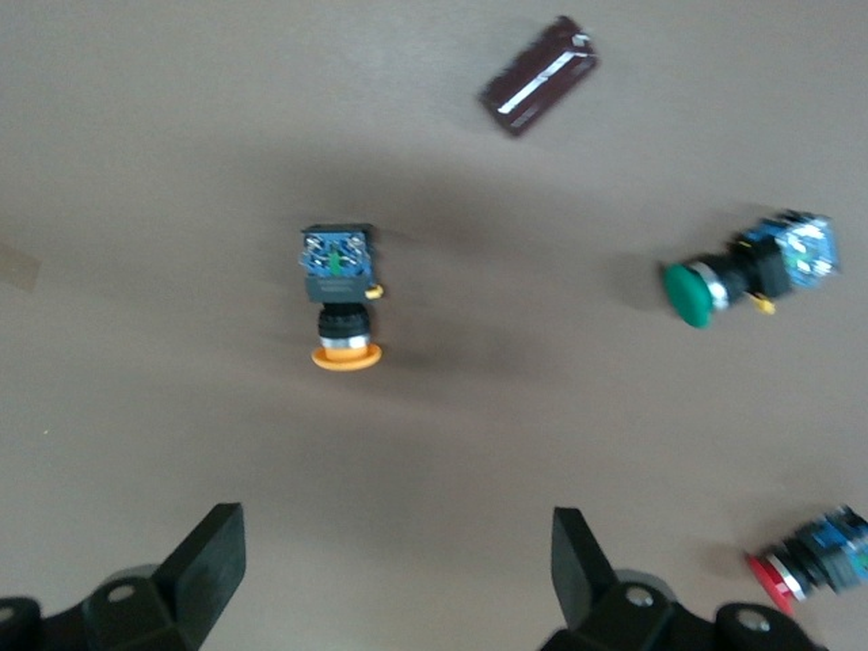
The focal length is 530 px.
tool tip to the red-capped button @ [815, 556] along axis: 16.8 cm
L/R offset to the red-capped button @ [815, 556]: 26.5 cm to the right
